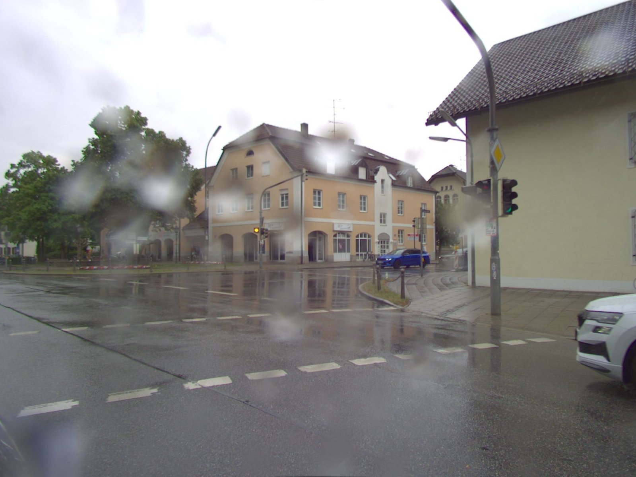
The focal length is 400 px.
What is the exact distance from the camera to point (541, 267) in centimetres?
1281

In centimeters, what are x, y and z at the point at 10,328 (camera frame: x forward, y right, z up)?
(726, -559, -159)

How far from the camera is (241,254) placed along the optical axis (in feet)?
128

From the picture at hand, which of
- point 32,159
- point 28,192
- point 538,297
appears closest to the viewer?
point 538,297

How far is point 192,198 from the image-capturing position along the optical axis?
3844 cm

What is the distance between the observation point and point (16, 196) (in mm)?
47967

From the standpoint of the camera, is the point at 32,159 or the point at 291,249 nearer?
the point at 291,249

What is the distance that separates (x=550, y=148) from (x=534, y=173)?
89 cm

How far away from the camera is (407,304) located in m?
11.1

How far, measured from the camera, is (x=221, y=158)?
4073 cm

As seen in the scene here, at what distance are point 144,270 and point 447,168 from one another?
48.4m

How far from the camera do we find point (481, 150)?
1415cm

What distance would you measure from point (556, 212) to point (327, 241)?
984 inches

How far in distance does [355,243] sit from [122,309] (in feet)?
99.4

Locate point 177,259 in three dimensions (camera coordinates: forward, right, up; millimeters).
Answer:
(45150, -15911, -2307)

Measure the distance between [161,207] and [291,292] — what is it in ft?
43.1

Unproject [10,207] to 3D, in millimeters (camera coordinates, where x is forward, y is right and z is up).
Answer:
(57826, -44454, 4345)

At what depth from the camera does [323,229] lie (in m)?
36.2

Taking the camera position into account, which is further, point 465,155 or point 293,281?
point 293,281

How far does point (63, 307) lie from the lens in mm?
10151

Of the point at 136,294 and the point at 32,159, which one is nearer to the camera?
the point at 136,294

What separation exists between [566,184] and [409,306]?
6431 millimetres

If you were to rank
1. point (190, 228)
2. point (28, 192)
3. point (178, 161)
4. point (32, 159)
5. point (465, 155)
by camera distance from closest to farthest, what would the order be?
point (465, 155), point (178, 161), point (190, 228), point (28, 192), point (32, 159)
